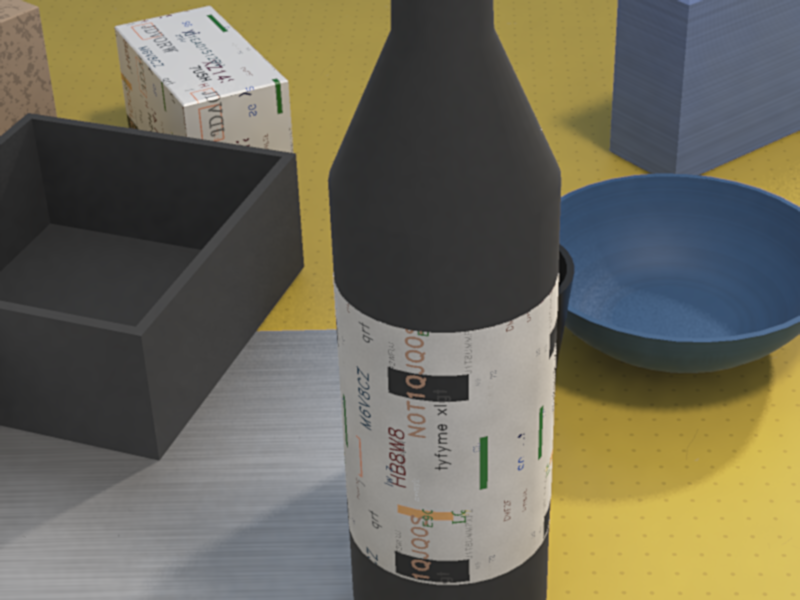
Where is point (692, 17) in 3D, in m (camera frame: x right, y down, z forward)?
(0.153, -0.148, 0.816)

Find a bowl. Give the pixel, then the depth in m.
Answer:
[682,270], 0.790 m

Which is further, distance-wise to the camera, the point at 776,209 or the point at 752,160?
the point at 752,160

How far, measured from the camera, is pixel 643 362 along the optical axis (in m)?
0.699

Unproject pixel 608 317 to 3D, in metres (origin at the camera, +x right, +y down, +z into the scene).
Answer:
(0.102, 0.009, 0.761)

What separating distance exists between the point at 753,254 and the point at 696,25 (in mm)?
131

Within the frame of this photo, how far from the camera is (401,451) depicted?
527mm

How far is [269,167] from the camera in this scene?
30.52 inches

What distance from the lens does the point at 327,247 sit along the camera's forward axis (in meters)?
0.830

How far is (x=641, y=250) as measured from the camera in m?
0.794

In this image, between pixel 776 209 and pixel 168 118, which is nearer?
pixel 776 209

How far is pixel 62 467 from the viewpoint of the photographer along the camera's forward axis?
67.9 cm

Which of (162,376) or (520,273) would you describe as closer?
(520,273)

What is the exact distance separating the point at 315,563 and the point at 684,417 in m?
0.187

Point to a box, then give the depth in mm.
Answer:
(202, 82), 837 mm

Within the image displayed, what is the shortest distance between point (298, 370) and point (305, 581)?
14.1 cm

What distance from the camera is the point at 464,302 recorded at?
0.489 m

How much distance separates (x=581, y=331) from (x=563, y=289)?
79 mm

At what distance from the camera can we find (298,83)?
995mm
